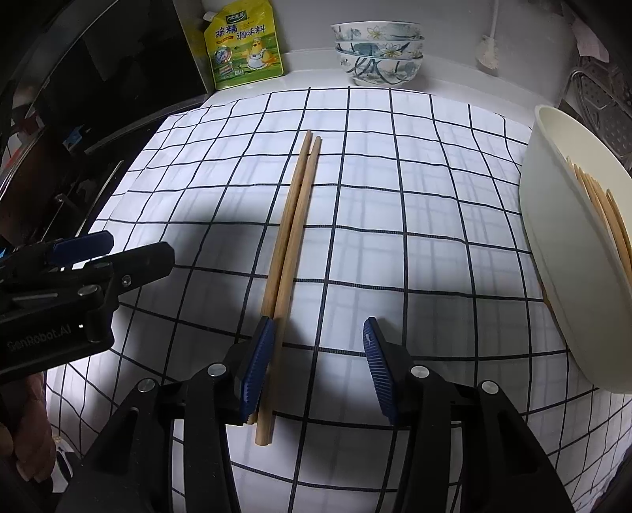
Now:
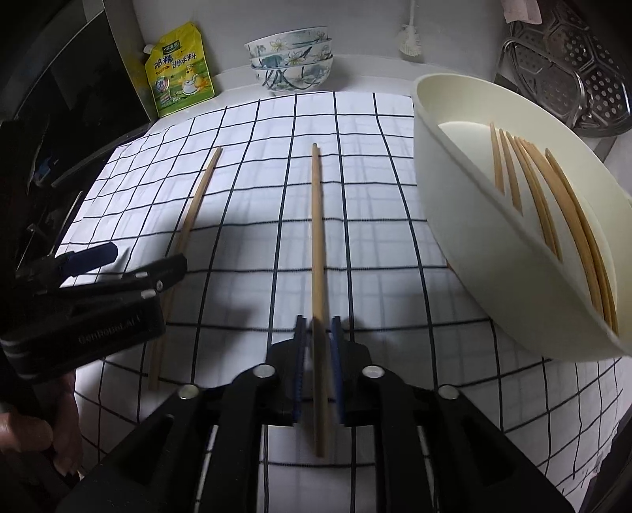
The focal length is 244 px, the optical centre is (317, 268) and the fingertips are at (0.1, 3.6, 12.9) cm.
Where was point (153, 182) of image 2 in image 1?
[224, 159]
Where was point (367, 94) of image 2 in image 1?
[461, 104]
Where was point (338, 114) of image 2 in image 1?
[436, 120]
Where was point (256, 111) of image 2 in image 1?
[347, 98]
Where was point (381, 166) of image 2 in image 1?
[486, 187]
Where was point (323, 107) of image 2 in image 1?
[420, 109]
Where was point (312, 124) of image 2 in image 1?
[410, 125]
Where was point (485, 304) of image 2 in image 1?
[568, 337]
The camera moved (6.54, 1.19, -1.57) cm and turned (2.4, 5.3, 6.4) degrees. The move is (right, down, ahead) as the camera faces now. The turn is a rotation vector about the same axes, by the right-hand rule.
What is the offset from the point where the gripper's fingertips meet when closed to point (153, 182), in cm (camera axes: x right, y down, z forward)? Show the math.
In image 1: (224, 159)
Lens distortion: too large to triangulate
Depth ≈ 21.6 cm
Right of the camera ≈ -18.5 cm
Down from the camera ≈ -9.8 cm
Offset = (right, down, depth) − fingertips = (-18.5, -9.8, 21.6) − (0.1, 3.6, 12.9) = (-18.6, -13.4, 8.7) cm
Between the fingers? no
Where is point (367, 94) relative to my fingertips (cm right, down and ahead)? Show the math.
In image 1: (461, 104)
Lens distortion: too large to triangulate
Depth ≈ 22.8 cm
Right of the camera ≈ 5.9 cm
Down from the camera ≈ -20.6 cm
Offset = (right, down, depth) − fingertips = (5.9, -20.6, 22.8) − (0.1, 3.6, 12.9) = (5.8, -24.2, 9.9) cm
Between the fingers? no
